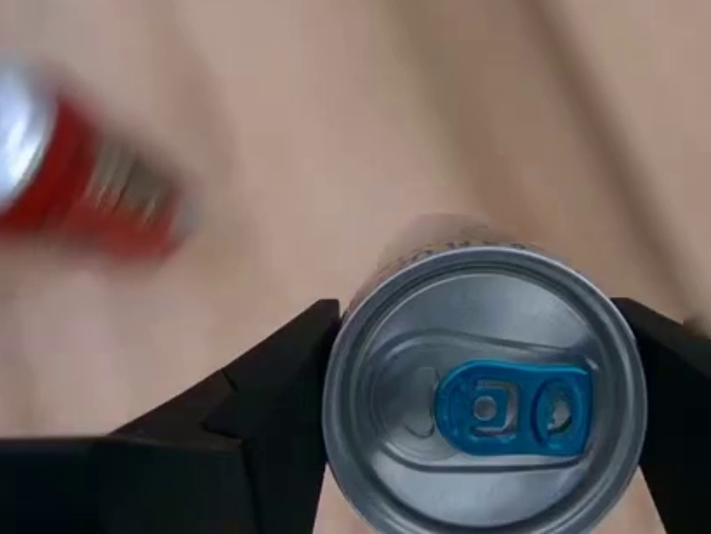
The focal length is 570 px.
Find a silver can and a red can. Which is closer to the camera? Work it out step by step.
Silver can: at (485, 418), depth ≈ 8.6 cm
Red can: at (2, 160), depth ≈ 18.0 cm
Comparison: 8.6 < 18.0
Closer: silver can
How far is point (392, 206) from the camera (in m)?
0.31
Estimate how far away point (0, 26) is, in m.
0.32
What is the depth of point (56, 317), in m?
0.29
